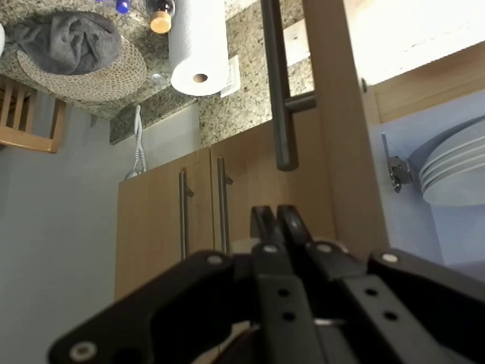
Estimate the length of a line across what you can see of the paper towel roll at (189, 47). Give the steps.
Actual span ≈ 14.9 cm
Opposite edges: (169, 48), (227, 46)
Apparent span = sqrt((227 - 169)^2 + (48 - 46)^2) = 58 px
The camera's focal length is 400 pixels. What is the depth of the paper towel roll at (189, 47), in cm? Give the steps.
Distance = focal length * actual span / apparent span = 400 * 14.9 / 58 = 102.8 cm
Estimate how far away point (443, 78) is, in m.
0.532
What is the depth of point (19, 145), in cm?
149.1
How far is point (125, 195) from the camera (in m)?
0.873
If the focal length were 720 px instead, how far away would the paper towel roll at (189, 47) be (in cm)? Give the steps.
Distance = focal length * actual span / apparent span = 720 * 14.9 / 58 = 185.0 cm
